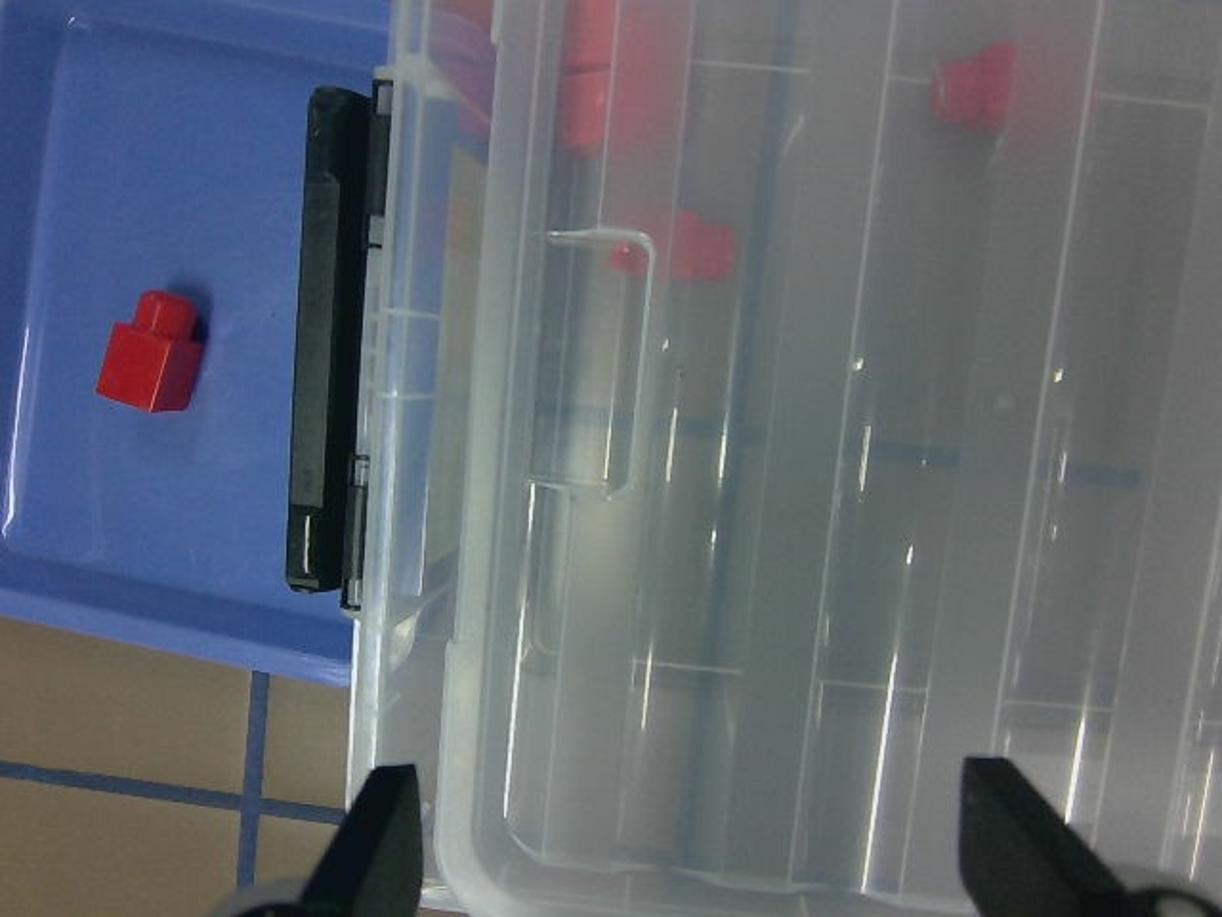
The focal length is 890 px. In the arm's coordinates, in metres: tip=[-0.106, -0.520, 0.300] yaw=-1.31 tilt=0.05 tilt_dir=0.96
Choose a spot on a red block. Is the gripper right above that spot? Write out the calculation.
Red block: at (149, 367)
Where the gripper would land: (664, 529)
Error right in the image ≈ -0.252 m
Error up in the image ≈ 0.088 m
Image right, in the arm's axes = (cos(yaw), sin(yaw)) = (cos(-1.31), sin(-1.31)) = (0.258, -0.966)
Image up, in the arm's axes = (-sin(yaw), cos(yaw)) = (0.966, 0.258)
Move = error right * image right + error up * image up = -0.252 * (0.258, -0.966) + 0.088 * (0.966, 0.258) = (0.020, 0.266) m
New position = tip + move = (-0.106, -0.520) + (0.020, 0.266) = (-0.086, -0.254) m
Length of the move = sqrt(0.020^2 + 0.266^2) = 0.267 m
Lined up (within 0.02 m)? 0.267 >= 0.02, so no
